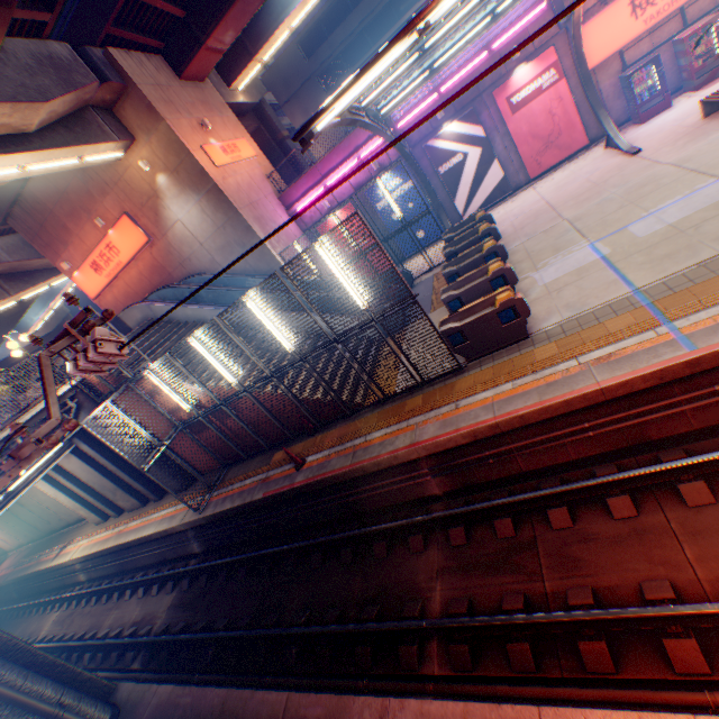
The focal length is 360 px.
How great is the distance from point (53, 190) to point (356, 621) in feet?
78.4

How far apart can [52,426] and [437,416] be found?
7274 mm

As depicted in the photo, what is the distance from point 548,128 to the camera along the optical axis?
647 inches

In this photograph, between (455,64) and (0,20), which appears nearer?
(0,20)

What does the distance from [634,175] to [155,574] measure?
21970 millimetres

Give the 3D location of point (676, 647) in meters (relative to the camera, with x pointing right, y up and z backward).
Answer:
(3.94, -3.58, -4.46)

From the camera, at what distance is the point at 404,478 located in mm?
9062

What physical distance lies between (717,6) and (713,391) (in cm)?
1721

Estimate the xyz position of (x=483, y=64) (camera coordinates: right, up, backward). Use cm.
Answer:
(542, 1288, -1570)

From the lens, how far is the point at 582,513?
639 centimetres

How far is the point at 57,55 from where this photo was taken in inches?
505

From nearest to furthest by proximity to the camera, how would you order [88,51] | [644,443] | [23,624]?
[644,443] → [88,51] → [23,624]

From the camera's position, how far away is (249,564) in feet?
35.8

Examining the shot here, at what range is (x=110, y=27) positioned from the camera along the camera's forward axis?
1422cm

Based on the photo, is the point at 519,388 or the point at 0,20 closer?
the point at 519,388

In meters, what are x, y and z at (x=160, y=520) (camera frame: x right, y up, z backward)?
(-8.13, -6.58, -14.66)

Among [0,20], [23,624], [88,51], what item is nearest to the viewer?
[0,20]

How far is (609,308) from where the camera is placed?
8.05 meters

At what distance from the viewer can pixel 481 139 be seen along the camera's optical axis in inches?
675

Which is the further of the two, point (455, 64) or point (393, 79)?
point (455, 64)

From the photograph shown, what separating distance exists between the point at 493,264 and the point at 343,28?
34.5 m

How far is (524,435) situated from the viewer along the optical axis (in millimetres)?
7621

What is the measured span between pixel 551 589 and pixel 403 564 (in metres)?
3.00
